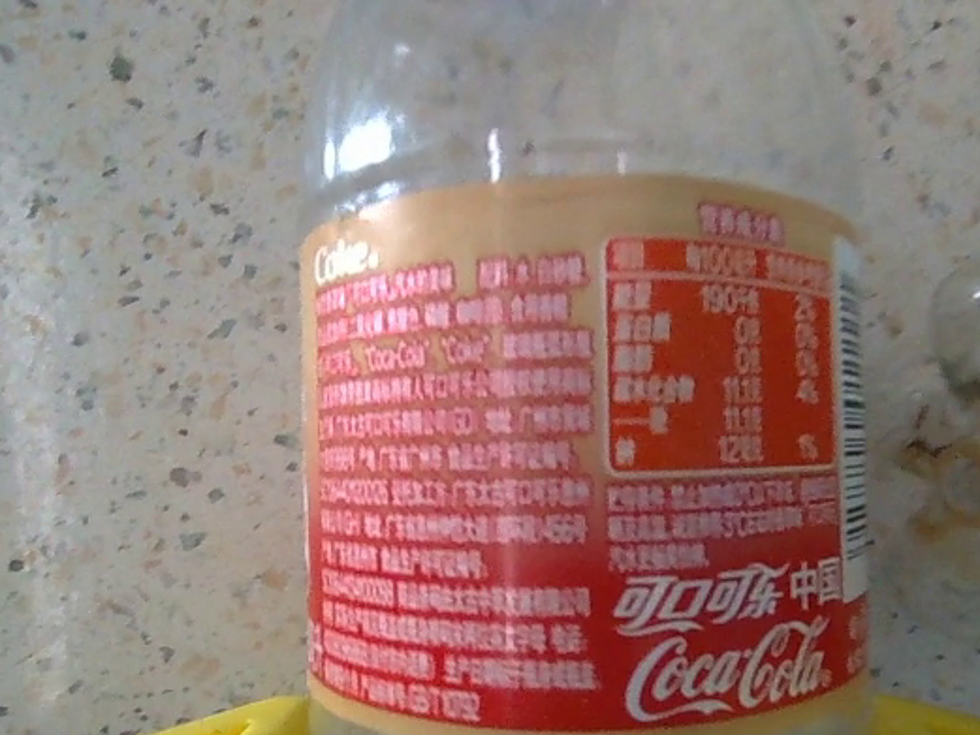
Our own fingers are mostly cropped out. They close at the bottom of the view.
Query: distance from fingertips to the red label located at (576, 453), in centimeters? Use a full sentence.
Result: The red label located at (576, 453) is located 4.9 centimeters from the end effector's fingertips.
